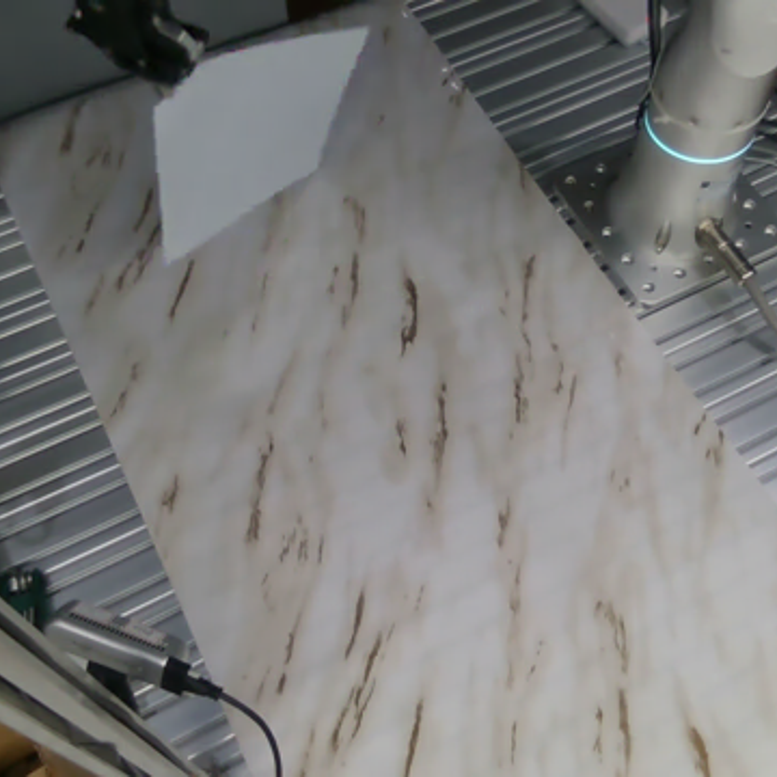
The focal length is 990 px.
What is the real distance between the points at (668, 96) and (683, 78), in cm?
3.4
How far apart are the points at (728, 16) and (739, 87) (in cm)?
10.4
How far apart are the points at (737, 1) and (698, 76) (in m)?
0.114
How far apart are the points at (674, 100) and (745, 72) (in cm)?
8.4
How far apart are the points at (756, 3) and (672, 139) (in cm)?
20.7
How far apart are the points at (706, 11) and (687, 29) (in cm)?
4.8
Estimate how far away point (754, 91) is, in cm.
100.4
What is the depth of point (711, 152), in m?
1.074
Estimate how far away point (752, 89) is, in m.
0.999
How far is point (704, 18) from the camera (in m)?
0.940
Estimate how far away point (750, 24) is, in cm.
90.9
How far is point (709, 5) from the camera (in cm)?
91.9
